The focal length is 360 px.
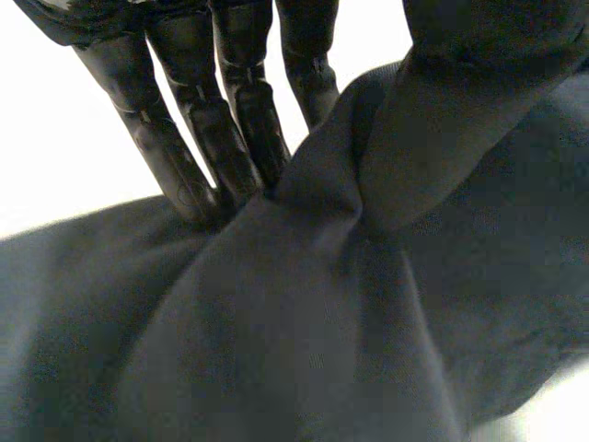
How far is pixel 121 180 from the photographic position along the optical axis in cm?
51.5

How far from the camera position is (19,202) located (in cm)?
46.7

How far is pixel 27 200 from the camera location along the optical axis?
470 mm

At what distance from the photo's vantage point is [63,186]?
0.486m

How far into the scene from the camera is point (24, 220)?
0.467 metres
